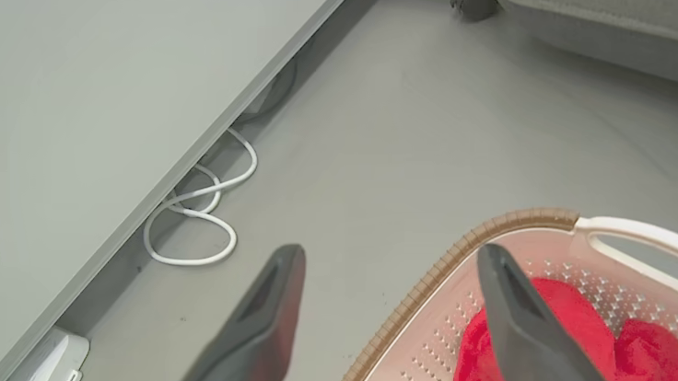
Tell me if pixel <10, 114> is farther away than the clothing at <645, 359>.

yep

